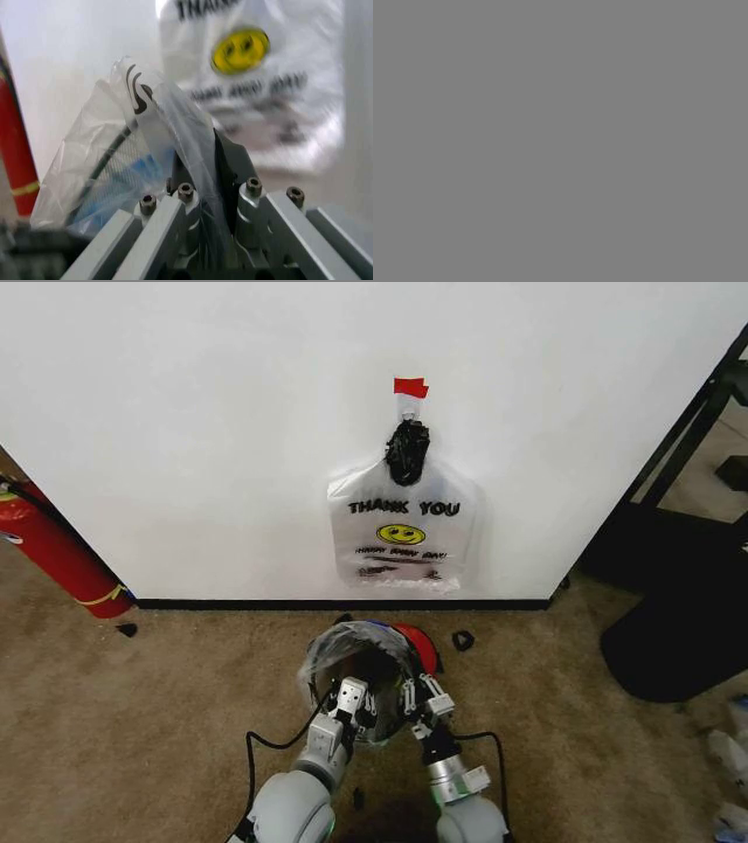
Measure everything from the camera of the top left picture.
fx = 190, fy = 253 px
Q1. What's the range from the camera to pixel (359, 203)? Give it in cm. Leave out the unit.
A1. 37.9

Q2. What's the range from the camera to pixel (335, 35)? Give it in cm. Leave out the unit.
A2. 29.4

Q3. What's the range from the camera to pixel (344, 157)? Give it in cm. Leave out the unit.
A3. 37.0

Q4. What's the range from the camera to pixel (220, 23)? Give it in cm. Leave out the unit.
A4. 37.5

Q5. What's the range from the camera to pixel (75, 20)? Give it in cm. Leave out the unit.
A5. 53.0

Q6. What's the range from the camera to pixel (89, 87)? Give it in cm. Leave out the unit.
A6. 56.3

